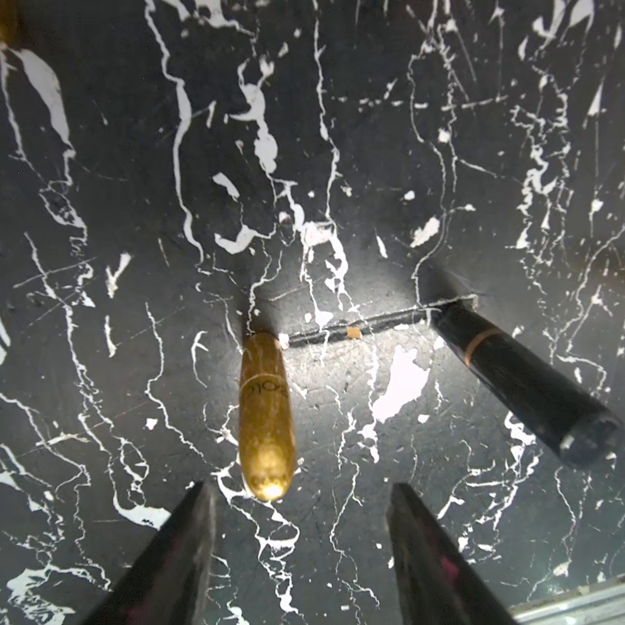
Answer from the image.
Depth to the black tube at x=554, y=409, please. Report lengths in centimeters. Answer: 10.4 cm.
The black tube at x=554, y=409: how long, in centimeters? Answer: 7.9 cm.
